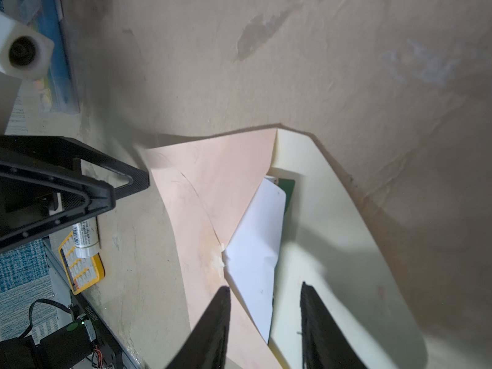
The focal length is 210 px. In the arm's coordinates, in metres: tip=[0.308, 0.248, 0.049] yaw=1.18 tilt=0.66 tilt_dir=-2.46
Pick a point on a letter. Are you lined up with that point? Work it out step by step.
Letter: pixel (259, 236)
Where the gripper would land if it went straight down: (292, 269)
Error right in the picture: about -0.021 m
Error up in the picture: about 0.014 m
Picture right, in the arm's axes = (cos(yaw), sin(yaw)) = (cos(1.18), sin(1.18)) = (0.381, 0.925)
Picture up, in the arm's axes = (-sin(yaw), cos(yaw)) = (-0.925, 0.381)
Move = error right * picture right + error up * picture up = -0.021 * (0.381, 0.925) + 0.014 * (-0.925, 0.381) = (-0.021, -0.014) m
Goal = tip + move = (0.308, 0.248) + (-0.021, -0.014) = (0.287, 0.234) m
Distance to move = sqrt((-0.021)^2 + (-0.014)^2) = 0.025 m
Lined up (within 0.02 m)? 0.025 >= 0.02, so no
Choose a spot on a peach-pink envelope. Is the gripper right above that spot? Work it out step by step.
Peach-pink envelope: pixel (210, 178)
Where the gripper would land if it went straight down: (292, 269)
Error right in the picture: about -0.060 m
Error up in the picture: about 0.043 m
Picture right, in the arm's axes = (cos(yaw), sin(yaw)) = (cos(1.18), sin(1.18)) = (0.381, 0.925)
Picture up, in the arm's axes = (-sin(yaw), cos(yaw)) = (-0.925, 0.381)
Move = error right * picture right + error up * picture up = -0.060 * (0.381, 0.925) + 0.043 * (-0.925, 0.381) = (-0.063, -0.039) m
Goal = tip + move = (0.308, 0.248) + (-0.063, -0.039) = (0.245, 0.209) m
Distance to move = sqrt((-0.063)^2 + (-0.039)^2) = 0.074 m
Lined up (within 0.02 m)? 0.074 >= 0.02, so no
